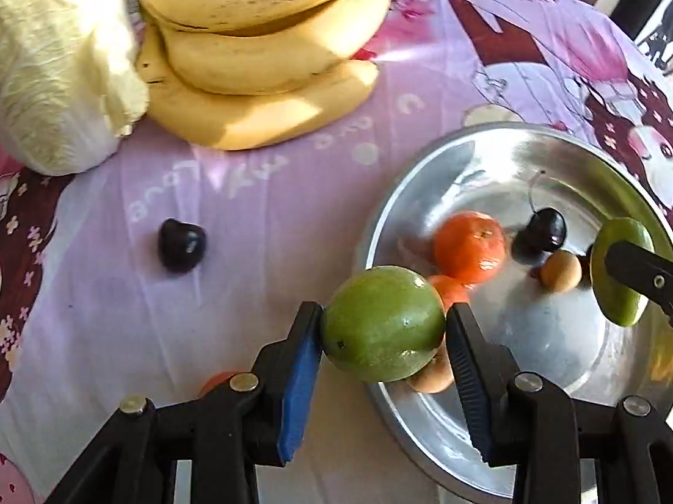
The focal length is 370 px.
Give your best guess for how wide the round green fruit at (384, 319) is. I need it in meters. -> 0.036 m
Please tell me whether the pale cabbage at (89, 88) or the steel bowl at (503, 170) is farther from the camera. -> the steel bowl
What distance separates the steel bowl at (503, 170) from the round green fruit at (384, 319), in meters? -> 0.170 m
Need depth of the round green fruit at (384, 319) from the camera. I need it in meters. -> 0.106 m
